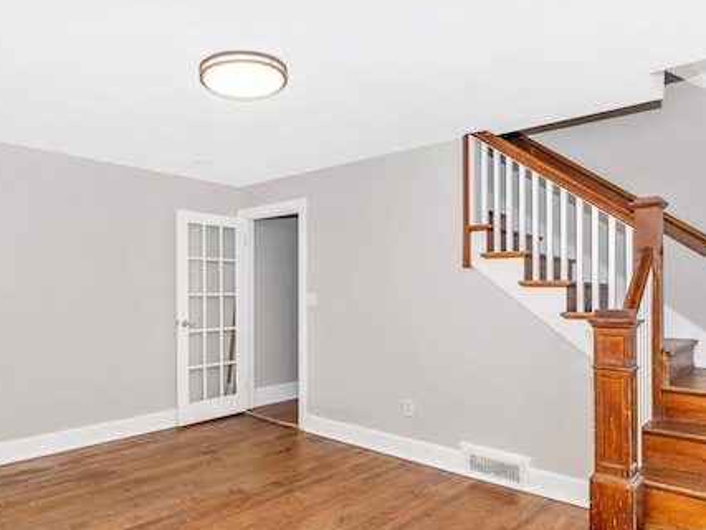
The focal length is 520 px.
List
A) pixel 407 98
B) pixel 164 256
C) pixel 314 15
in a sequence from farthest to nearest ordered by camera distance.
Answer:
pixel 164 256
pixel 407 98
pixel 314 15

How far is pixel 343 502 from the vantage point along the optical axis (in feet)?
10.1

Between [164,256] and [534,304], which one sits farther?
[164,256]

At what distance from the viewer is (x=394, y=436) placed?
13.4ft

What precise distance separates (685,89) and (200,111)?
343 cm

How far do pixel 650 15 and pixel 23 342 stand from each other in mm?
4277

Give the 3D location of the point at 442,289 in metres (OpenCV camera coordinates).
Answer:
(0.64, 0.20, 3.90)

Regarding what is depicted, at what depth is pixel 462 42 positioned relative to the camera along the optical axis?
8.01 feet

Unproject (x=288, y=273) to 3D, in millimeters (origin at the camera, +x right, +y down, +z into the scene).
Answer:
(-769, 109, 5968)

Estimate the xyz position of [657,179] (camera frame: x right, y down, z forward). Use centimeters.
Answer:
(223, -62, 412)

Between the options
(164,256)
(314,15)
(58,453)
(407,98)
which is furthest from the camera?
(164,256)

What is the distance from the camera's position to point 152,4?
2.01 meters

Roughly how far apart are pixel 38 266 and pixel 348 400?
2.72 m

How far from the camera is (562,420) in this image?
3.31m

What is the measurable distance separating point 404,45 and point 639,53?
1.13m

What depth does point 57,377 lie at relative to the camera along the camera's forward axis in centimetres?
386

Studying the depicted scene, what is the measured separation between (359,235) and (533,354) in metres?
1.69

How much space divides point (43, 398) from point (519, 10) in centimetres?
402

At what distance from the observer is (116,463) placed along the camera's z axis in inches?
143

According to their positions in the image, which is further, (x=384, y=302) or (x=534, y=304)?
(x=384, y=302)

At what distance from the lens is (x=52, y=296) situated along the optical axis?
387 centimetres

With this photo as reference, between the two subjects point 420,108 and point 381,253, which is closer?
point 420,108

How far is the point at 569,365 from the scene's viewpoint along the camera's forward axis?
332 centimetres
